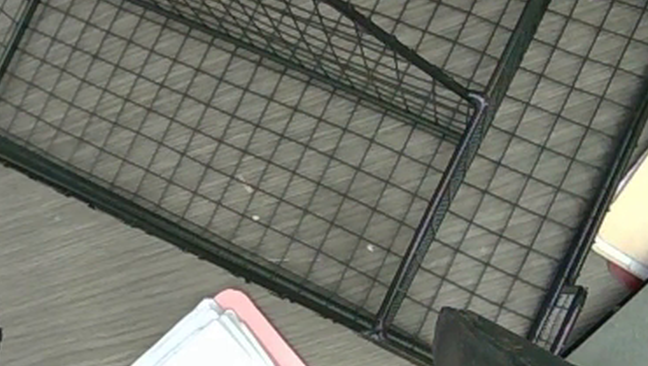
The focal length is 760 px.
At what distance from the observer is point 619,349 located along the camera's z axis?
1.034 feet

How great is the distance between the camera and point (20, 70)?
0.40 metres

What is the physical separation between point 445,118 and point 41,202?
207 mm

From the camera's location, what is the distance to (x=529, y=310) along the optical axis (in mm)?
337

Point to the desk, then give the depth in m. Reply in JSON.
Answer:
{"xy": [42, 268], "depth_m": 0.373}

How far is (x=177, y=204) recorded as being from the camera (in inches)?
14.49

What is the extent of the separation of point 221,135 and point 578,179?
16.4 cm

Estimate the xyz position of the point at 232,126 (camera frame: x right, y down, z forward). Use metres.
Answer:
(-0.046, -0.027, 0.372)

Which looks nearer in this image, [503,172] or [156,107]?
[503,172]

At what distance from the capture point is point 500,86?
0.29 m

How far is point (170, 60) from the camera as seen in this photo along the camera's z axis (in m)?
0.38

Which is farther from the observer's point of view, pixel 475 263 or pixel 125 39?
pixel 125 39

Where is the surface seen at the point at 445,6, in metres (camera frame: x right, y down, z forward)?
(0.055, -0.082, 0.370)

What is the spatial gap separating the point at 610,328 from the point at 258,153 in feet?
0.56

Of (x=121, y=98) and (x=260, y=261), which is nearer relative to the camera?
(x=260, y=261)

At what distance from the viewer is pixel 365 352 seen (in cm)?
34.2

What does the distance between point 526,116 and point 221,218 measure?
147 mm

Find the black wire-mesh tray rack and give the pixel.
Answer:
(184,237)

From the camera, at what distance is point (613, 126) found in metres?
0.35
